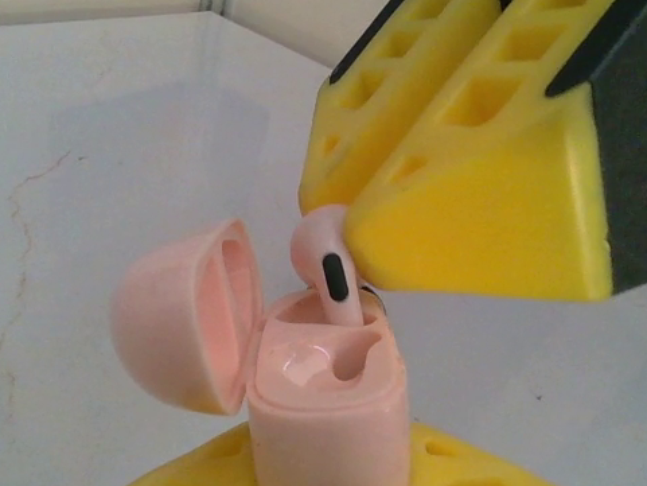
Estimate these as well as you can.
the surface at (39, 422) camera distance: 21.3 cm.
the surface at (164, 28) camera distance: 63.5 cm.
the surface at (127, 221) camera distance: 33.0 cm.
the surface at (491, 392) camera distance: 30.0 cm.
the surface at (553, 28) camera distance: 7.7 cm.
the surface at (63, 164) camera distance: 35.9 cm.
